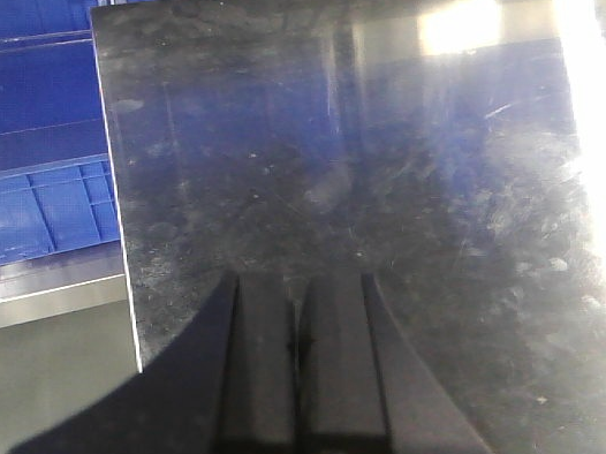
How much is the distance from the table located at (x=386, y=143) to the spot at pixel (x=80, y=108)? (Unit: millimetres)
roughly 822 millimetres
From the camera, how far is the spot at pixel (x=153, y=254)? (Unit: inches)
roughly 12.7 inches
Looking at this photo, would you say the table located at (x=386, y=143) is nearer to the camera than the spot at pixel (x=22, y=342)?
yes
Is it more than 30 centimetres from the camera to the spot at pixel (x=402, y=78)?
yes
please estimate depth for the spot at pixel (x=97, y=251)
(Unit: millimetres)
roughly 882 millimetres
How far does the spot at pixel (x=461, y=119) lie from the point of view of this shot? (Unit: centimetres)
roughly 42.2 centimetres
